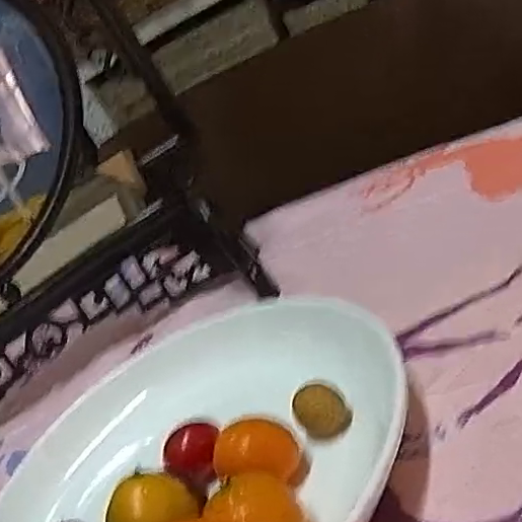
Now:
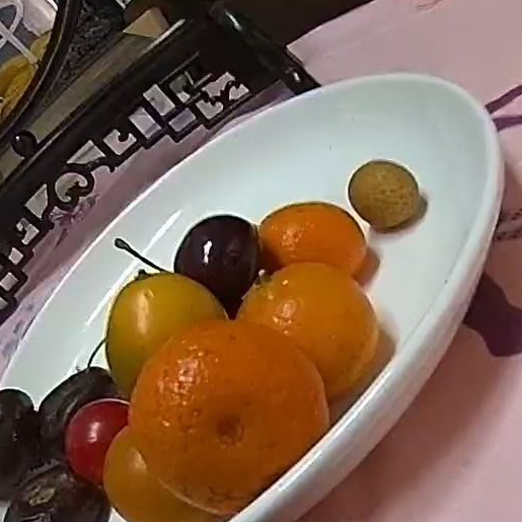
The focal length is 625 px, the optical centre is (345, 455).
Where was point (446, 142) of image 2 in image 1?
[368, 372]
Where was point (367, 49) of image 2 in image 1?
[315, 250]
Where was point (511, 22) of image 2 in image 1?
[438, 243]
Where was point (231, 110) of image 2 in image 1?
[193, 290]
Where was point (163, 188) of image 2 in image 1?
[135, 368]
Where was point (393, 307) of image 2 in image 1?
[318, 508]
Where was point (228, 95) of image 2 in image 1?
[192, 275]
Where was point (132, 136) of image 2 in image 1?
[105, 301]
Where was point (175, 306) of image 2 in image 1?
[162, 501]
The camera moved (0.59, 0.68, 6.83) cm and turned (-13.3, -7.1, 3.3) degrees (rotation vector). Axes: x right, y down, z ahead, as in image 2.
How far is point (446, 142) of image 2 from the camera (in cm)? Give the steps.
In image 1: (368, 372)
Lens distortion: too large to triangulate
Depth ≈ 19.5 cm
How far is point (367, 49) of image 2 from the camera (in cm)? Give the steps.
In image 1: (315, 250)
Lens distortion: too large to triangulate
Depth ≈ 36.3 cm
